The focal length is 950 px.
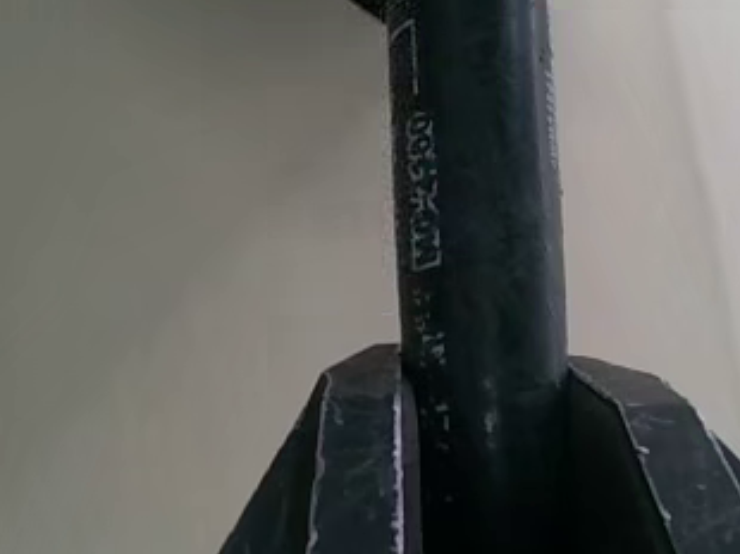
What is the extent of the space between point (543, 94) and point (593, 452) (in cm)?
3.7

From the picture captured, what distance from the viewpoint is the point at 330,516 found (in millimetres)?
65

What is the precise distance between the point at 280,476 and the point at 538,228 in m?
0.035

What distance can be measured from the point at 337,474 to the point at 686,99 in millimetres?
167

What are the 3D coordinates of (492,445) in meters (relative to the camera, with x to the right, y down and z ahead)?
(0.011, 0.015, 0.082)

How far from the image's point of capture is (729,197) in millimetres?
207

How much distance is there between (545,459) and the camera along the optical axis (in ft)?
0.271

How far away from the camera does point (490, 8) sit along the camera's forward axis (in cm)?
9.2

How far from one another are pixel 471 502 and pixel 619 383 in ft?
0.056

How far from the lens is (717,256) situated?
20.2 centimetres

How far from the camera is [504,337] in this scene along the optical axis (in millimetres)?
85

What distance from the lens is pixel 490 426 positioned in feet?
0.271

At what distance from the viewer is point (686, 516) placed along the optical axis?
64mm

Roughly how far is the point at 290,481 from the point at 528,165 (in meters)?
0.039

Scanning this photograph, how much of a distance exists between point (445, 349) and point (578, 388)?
0.013 m

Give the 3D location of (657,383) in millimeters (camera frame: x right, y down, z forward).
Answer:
(26, 10, 84)

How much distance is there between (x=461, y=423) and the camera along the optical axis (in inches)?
3.27

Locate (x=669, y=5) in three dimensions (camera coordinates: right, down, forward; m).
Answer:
(0.069, -0.062, 0.214)
